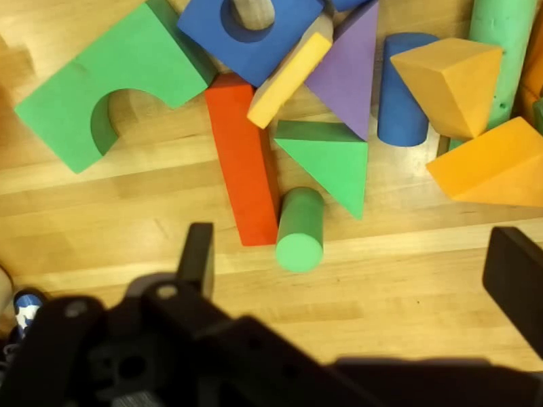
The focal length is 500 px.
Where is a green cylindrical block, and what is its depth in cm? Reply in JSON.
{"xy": [301, 223], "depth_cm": 40.8}
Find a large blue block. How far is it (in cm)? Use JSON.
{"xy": [404, 123], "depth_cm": 35.4}
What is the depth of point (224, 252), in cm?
50.7
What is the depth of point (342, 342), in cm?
54.9
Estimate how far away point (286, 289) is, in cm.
52.2
